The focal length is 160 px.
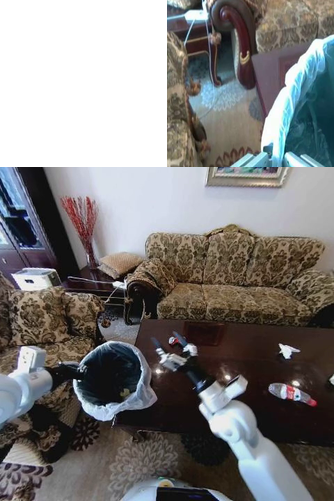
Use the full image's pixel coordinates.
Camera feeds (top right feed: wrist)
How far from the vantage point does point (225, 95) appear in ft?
4.86

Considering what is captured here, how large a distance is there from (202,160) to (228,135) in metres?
0.25

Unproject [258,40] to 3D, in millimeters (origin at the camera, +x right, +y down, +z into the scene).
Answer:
(70, -253, 1295)

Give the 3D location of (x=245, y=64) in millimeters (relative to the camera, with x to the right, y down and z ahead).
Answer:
(-34, -117, 1334)

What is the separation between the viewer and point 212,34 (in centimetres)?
127.9

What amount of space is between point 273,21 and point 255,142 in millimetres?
721

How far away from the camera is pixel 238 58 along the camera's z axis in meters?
1.35

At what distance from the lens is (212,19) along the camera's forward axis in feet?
3.98

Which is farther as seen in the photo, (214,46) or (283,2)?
(283,2)

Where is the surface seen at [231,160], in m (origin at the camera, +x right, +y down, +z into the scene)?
(-0.125, 0.395, 1.098)

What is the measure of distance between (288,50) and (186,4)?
3.270ft

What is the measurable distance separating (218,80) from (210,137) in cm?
41.8

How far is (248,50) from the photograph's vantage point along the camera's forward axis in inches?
51.60

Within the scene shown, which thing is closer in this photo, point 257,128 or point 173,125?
point 173,125

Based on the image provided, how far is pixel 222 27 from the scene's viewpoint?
125.3 cm

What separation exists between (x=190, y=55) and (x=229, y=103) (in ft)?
1.43

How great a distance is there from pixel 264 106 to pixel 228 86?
0.91 meters

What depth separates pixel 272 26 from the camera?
50.09 inches

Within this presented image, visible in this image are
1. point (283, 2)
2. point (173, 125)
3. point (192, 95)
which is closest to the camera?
point (173, 125)

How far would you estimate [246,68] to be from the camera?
1355mm

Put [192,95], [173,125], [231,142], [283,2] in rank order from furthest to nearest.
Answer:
1. [283,2]
2. [231,142]
3. [192,95]
4. [173,125]

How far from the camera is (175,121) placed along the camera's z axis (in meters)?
0.78
